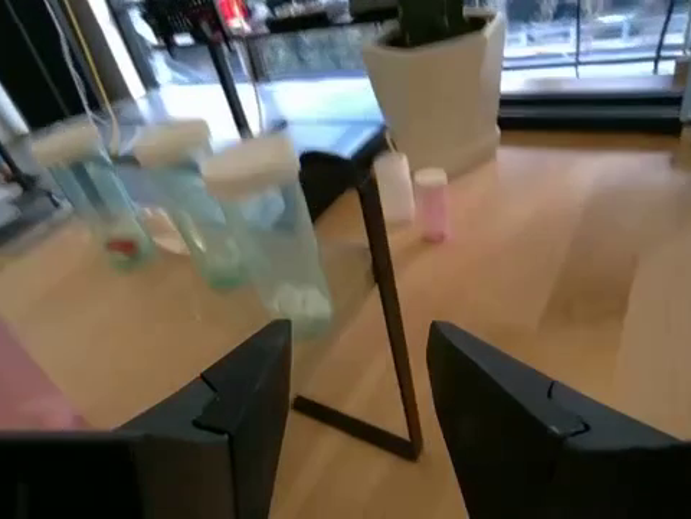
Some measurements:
Q: The spot at (113, 224) is how far from the camera?
A: 21.0 centimetres
Q: If I'm looking through this camera, how far away is the spot at (89, 61)?
A: 370.3 centimetres
Q: Please report the distance between the lens and the spot at (425, 147).
A: 51.9 centimetres
Q: quick check: the spot at (448, 397) or the spot at (462, 323) closer to cam?
A: The spot at (448, 397)
Q: How far away from the viewer does the spot at (246, 495) sit?
A: 6.6 centimetres
Q: Camera distance of the spot at (157, 36)?
A: 242.4 centimetres
